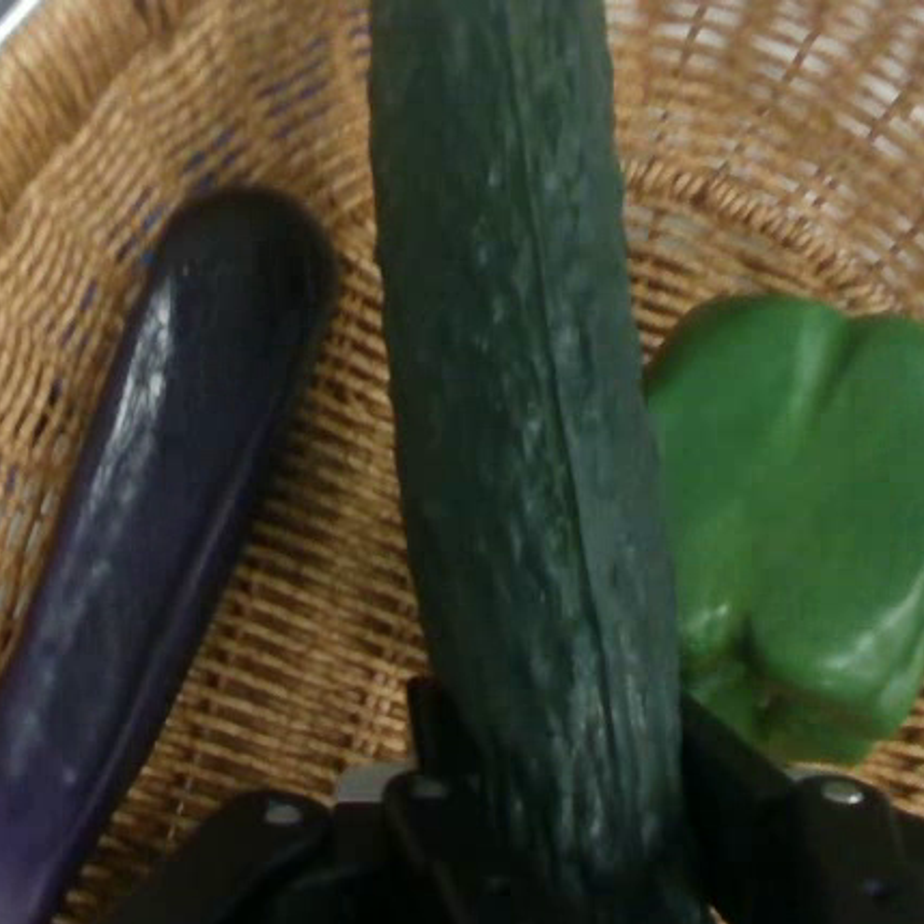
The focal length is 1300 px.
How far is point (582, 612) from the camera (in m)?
0.146
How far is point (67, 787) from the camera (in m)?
0.237
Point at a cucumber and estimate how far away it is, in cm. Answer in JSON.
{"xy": [526, 464], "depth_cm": 14.6}
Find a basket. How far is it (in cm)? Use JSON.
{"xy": [819, 149], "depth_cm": 27.8}
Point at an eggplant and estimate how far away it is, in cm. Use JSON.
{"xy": [212, 367], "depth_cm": 24.8}
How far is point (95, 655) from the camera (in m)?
0.240
